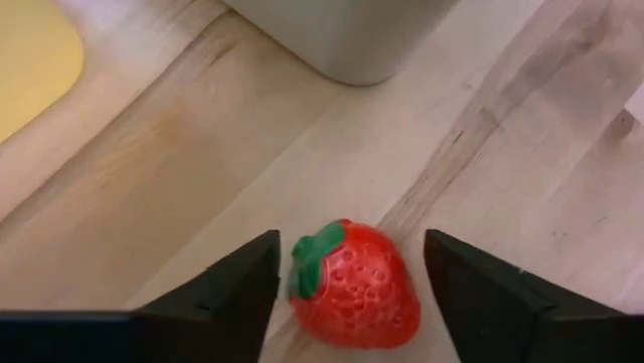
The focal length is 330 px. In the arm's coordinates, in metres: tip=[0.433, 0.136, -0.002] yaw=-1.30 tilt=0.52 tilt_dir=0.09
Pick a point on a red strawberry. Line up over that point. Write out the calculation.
Red strawberry: at (352, 287)
Spot straight below the gripper: (354, 241)
Gap right in the picture ~ -0.004 m
Gap up in the picture ~ -0.012 m
Picture right, in the arm's axes = (cos(yaw), sin(yaw)) = (cos(-1.30), sin(-1.30)) = (0.267, -0.964)
Picture up, in the arm's axes = (-sin(yaw), cos(yaw)) = (0.964, 0.267)
Move = gap right * picture right + gap up * picture up = -0.004 * (0.267, -0.964) + (-0.012) * (0.964, 0.267) = (-0.013, 0.001) m
Goal = tip + move = (0.433, 0.136) + (-0.013, 0.001) = (0.420, 0.137) m
Distance to move = sqrt((-0.013)**2 + 0.001**2) = 0.013 m
Lined up to begin with (within 0.02 m)? 0.013 < 0.02, so yes
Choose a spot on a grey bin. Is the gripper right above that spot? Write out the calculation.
Grey bin: at (347, 35)
Spot straight below the gripper: (354, 241)
Gap right in the picture ~ -0.006 m
Gap up in the picture ~ 0.062 m
Picture right, in the arm's axes = (cos(yaw), sin(yaw)) = (cos(-1.30), sin(-1.30)) = (0.267, -0.964)
Picture up, in the arm's axes = (-sin(yaw), cos(yaw)) = (0.964, 0.267)
Move = gap right * picture right + gap up * picture up = -0.006 * (0.267, -0.964) + 0.062 * (0.964, 0.267) = (0.058, 0.022) m
Goal = tip + move = (0.433, 0.136) + (0.058, 0.022) = (0.491, 0.158) m
Distance to move = sqrt(0.058**2 + 0.022**2) = 0.062 m
Lined up (within 0.02 m)? 0.062 >= 0.02, so no
